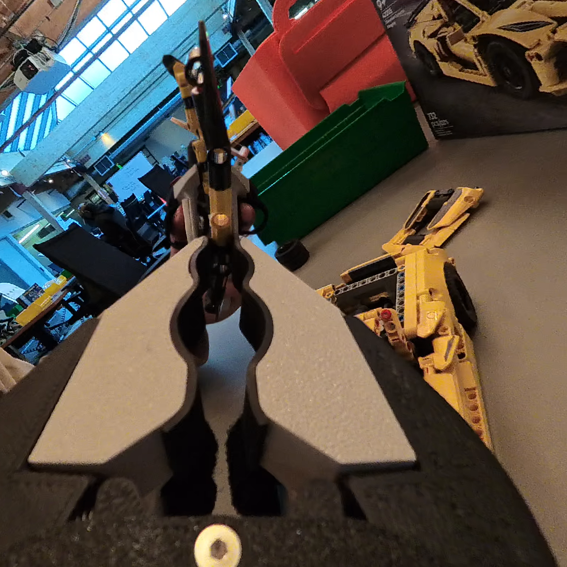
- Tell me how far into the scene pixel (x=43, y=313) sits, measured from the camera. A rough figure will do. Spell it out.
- Three hundred thirteen centimetres.
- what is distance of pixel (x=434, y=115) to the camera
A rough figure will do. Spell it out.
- Fifty-eight centimetres.
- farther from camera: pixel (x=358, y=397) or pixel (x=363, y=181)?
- Pixel (x=363, y=181).
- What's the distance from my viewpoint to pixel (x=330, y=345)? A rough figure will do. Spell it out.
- Nine centimetres.
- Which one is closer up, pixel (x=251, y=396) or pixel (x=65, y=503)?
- Pixel (x=65, y=503).
